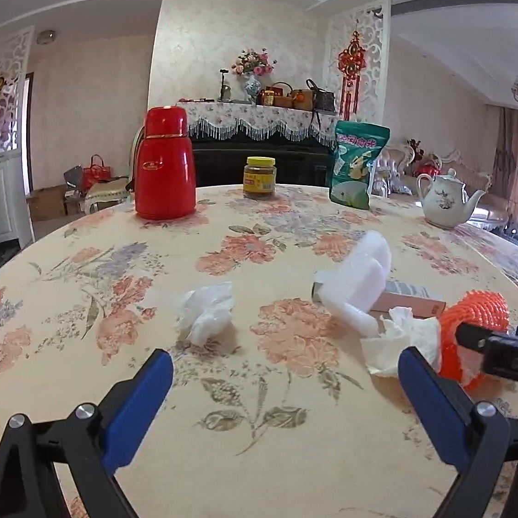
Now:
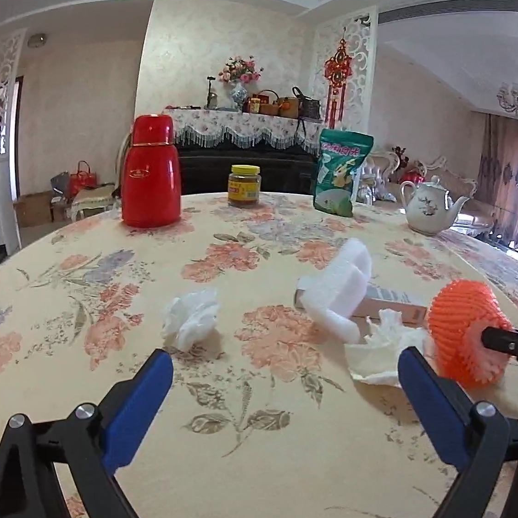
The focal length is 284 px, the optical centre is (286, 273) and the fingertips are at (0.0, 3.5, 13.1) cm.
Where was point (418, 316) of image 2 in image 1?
[437, 311]
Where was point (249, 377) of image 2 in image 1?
[265, 373]
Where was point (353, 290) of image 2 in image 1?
[371, 283]
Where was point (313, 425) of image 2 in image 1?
[330, 423]
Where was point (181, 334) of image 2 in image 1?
[196, 328]
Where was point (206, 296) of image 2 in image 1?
[220, 290]
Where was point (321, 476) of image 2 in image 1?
[335, 475]
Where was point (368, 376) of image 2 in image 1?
[385, 369]
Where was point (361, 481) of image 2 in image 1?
[377, 482]
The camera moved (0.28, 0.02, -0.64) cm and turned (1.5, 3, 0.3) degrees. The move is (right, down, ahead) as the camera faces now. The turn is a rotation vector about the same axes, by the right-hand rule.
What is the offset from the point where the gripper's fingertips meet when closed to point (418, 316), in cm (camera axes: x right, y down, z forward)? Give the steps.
Match in image 1: (437, 311)
Lens distortion: too large to triangulate
Depth: about 31.8 cm
Right of the camera: about 16.3 cm
Down from the camera: about 5.2 cm
Offset = (right, down, depth) - fingertips = (16.3, 5.2, 31.8) - (0.0, 3.5, 13.1) = (16.3, 1.7, 18.7) cm
Between the fingers? no
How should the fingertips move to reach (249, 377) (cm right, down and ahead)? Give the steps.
Match in image 1: (265, 373)
Lens distortion: small
Without the rotation = (265, 373) rotated by (-1.5, -3, -0.3) degrees = (250, 382)
Shift in y = 382 - 377 = 5 px, too small to triangulate
Depth: about 22.3 cm
Right of the camera: about -3.0 cm
Down from the camera: about 8.7 cm
Offset = (right, down, depth) - fingertips = (-3.0, 8.7, 22.3) - (0.0, 3.5, 13.1) = (-3.0, 5.2, 9.2) cm
Between the fingers? no
